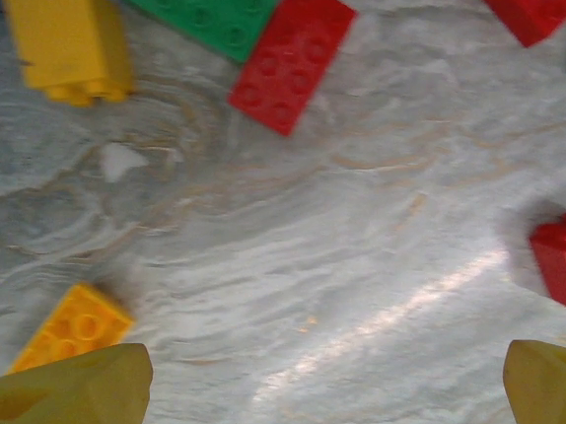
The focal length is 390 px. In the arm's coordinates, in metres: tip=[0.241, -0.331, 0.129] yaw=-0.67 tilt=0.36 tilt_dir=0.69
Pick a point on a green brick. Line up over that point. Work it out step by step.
Green brick: pixel (224, 15)
Going straight down, the gripper lands at: (309, 264)
Error right in the image ≈ -0.036 m
Error up in the image ≈ 0.115 m
Image right, in the arm's axes = (cos(yaw), sin(yaw)) = (cos(-0.67), sin(-0.67)) = (0.784, -0.621)
Image up, in the arm's axes = (-sin(yaw), cos(yaw)) = (0.621, 0.784)
Move = error right × image right + error up × image up = -0.036 × (0.784, -0.621) + 0.115 × (0.621, 0.784) = (0.043, 0.113) m
Goal = tip + move = (0.241, -0.331) + (0.043, 0.113) = (0.284, -0.218) m
Distance to move = √(0.043² + 0.113²) = 0.121 m
Lined up to begin with (within 0.02 m)? 0.121 ≥ 0.02, so no
